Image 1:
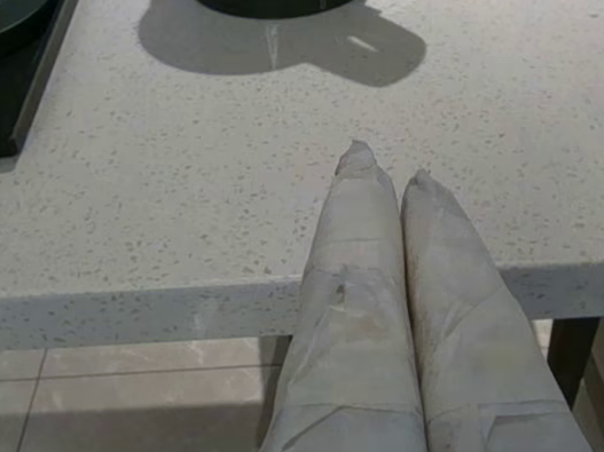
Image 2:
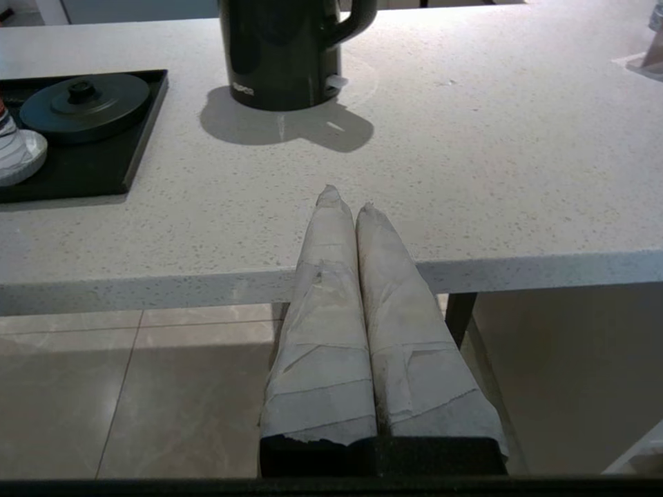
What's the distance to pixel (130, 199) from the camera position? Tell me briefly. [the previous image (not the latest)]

Roughly 35.3 cm.

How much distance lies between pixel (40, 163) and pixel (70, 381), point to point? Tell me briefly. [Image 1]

Looks like 93.9 cm.

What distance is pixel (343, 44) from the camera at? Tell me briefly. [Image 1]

It's 44.3 cm away.

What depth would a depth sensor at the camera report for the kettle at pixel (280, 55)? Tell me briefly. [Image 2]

It's roughly 42.8 cm from the lens.

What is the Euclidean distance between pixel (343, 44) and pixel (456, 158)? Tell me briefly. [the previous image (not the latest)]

Roughly 12.4 cm.

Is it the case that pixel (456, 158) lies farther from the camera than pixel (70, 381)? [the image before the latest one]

Nope.

